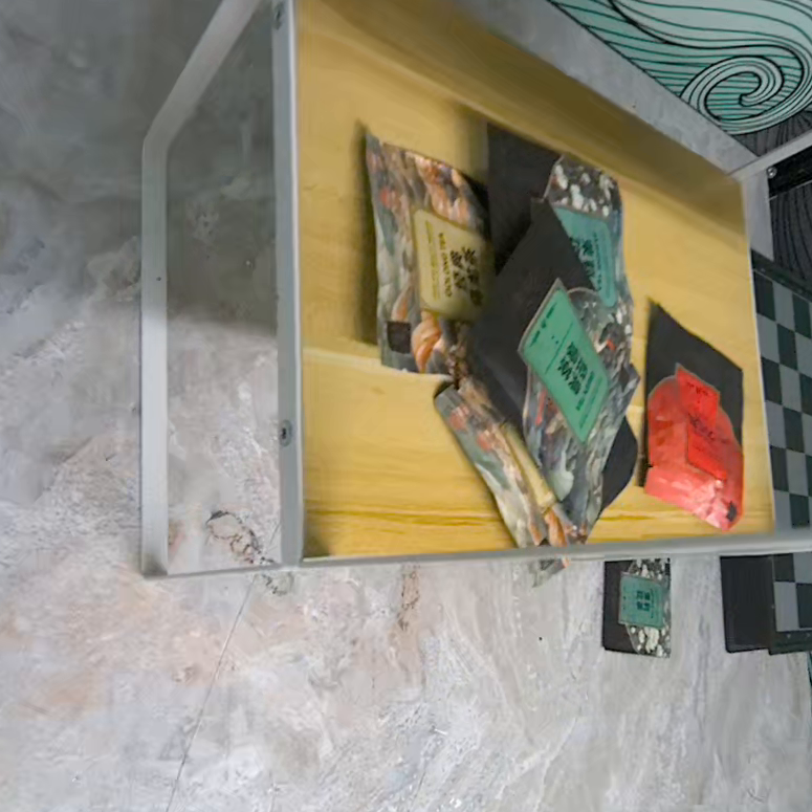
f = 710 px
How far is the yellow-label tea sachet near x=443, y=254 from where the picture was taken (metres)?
Around 0.244 m.
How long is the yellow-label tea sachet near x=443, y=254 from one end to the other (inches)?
I make the yellow-label tea sachet near x=443, y=254 about 3.0 in.
